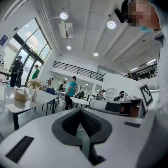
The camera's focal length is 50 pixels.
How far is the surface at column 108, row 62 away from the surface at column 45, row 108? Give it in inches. Approx. 314.2 in
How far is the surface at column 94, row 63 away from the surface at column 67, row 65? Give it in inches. Approx. 131.6 in
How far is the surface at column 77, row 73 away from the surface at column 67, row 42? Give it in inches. Approx. 154.4 in
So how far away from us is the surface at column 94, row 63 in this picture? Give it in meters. Approx. 6.049 m
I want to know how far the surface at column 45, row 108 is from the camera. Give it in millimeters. Approx. 1528 mm
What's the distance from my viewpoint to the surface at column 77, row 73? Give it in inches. Approx. 222.0 in
